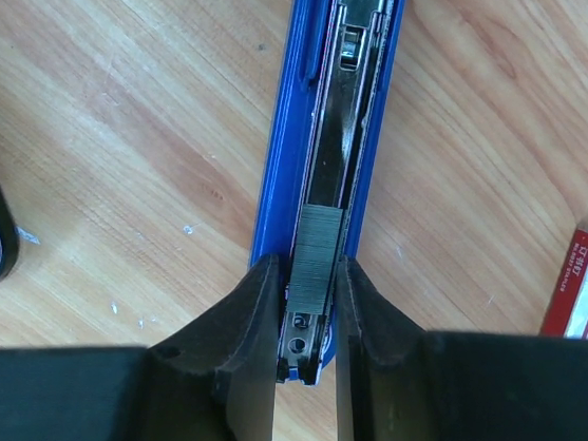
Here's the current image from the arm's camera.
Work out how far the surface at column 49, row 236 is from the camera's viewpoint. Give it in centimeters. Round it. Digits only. 15
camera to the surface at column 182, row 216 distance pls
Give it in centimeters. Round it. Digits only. 15
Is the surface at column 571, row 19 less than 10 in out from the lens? Yes
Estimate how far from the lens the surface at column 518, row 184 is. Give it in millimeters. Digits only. 157
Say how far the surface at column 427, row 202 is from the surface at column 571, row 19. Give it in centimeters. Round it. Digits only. 7
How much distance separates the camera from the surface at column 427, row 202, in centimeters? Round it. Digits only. 16
